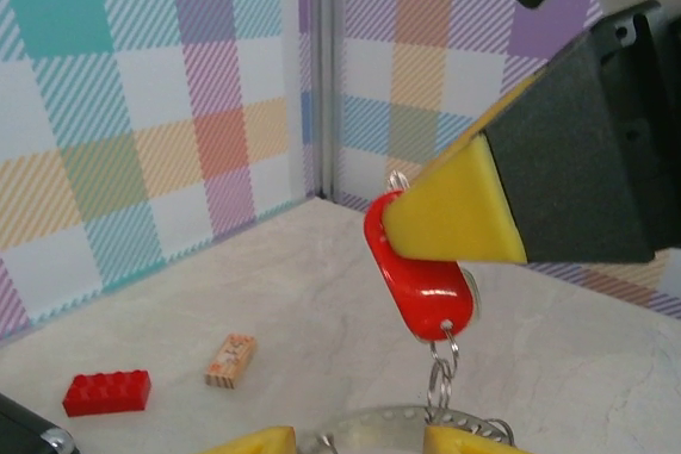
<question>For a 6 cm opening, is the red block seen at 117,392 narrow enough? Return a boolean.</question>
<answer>True</answer>
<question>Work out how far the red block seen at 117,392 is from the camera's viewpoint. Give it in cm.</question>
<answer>40.3 cm</answer>
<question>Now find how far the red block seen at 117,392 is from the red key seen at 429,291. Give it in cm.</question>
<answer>36.1 cm</answer>
